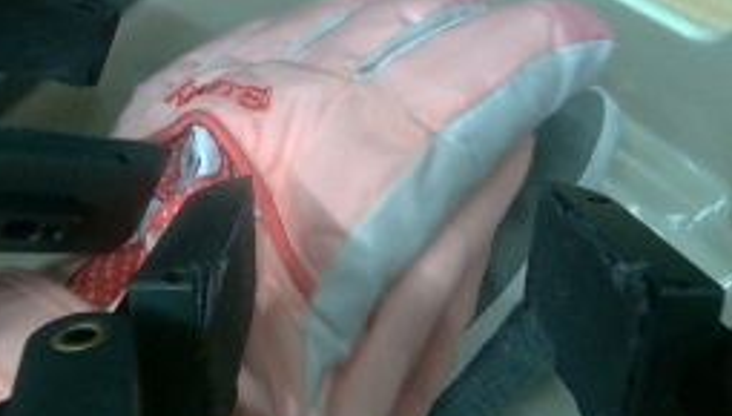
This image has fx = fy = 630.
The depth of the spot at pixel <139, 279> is 69 mm.
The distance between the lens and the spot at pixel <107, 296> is 111 mm.
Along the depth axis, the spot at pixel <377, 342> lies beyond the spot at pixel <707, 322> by 51 mm.
